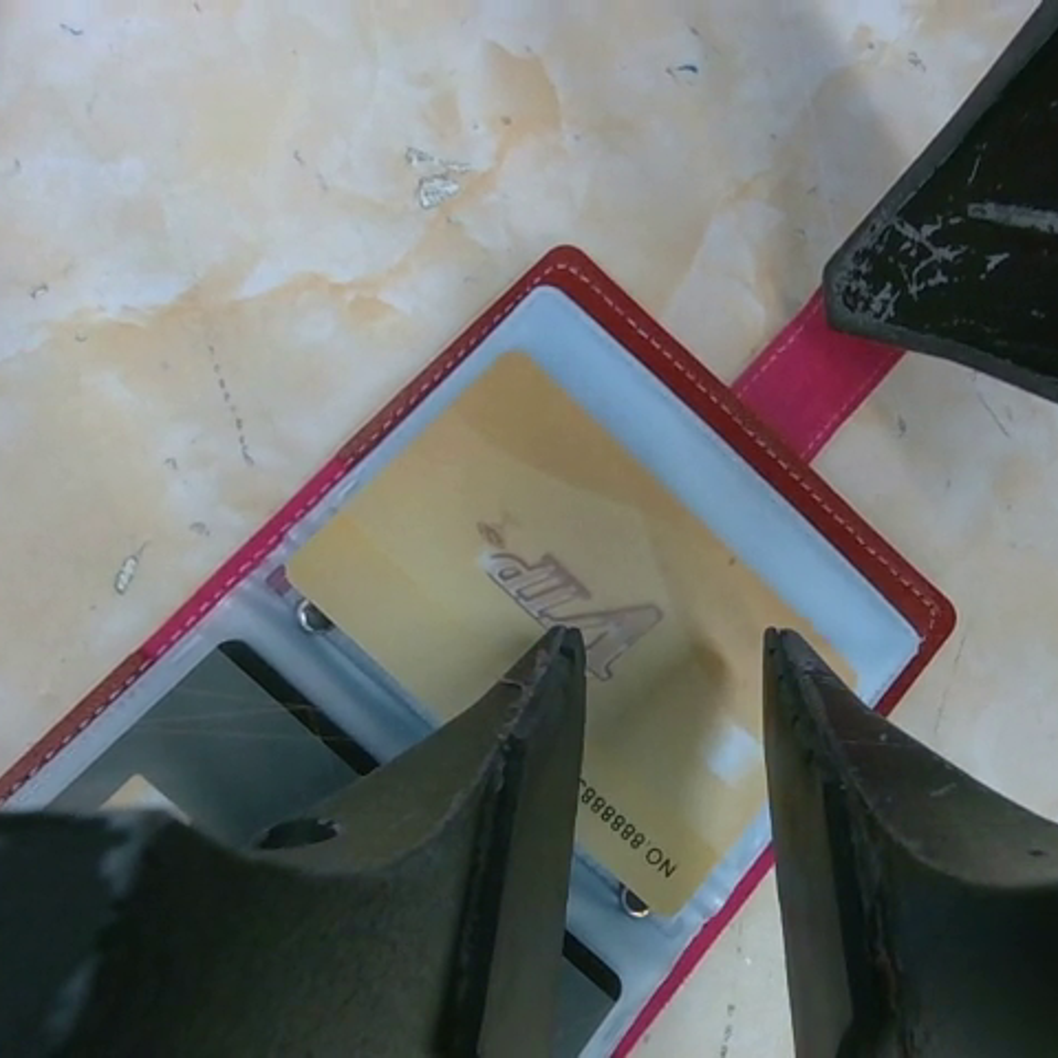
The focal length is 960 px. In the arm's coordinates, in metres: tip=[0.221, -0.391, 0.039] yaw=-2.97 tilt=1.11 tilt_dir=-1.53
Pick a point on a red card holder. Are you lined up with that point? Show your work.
Red card holder: pixel (728, 461)
Going straight down, the gripper lands at: (651, 659)
Error right in the picture ≈ 0.013 m
Error up in the picture ≈ 0.034 m
Picture right, in the arm's axes = (cos(yaw), sin(yaw)) = (cos(-2.97), sin(-2.97)) = (-0.985, -0.171)
Picture up, in the arm's axes = (-sin(yaw), cos(yaw)) = (0.171, -0.985)
Move = error right × picture right + error up × picture up = 0.013 × (-0.985, -0.171) + 0.034 × (0.171, -0.985) = (-0.007, -0.036) m
New position = tip + move = (0.221, -0.391) + (-0.007, -0.036) = (0.214, -0.427) m
Length of the move = √((-0.007)² + (-0.036)²) = 0.037 m
Lined up (within 0.02 m)? 0.037 ≥ 0.02, so no
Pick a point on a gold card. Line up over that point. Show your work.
Gold card: pixel (514, 534)
Going straight down, the gripper lands at: (651, 659)
Error right in the picture ≈ -0.024 m
Error up in the picture ≈ 0.019 m
Picture right, in the arm's axes = (cos(yaw), sin(yaw)) = (cos(-2.97), sin(-2.97)) = (-0.985, -0.171)
Picture up, in the arm's axes = (-sin(yaw), cos(yaw)) = (0.171, -0.985)
Move = error right × picture right + error up × picture up = -0.024 × (-0.985, -0.171) + 0.019 × (0.171, -0.985) = (0.027, -0.015) m
New position = tip + move = (0.221, -0.391) + (0.027, -0.015) = (0.248, -0.406) m
Length of the move = √(0.027² + (-0.015)²) = 0.031 m
Lined up before the move (within 0.02 m)? 0.031 ≥ 0.02, so no
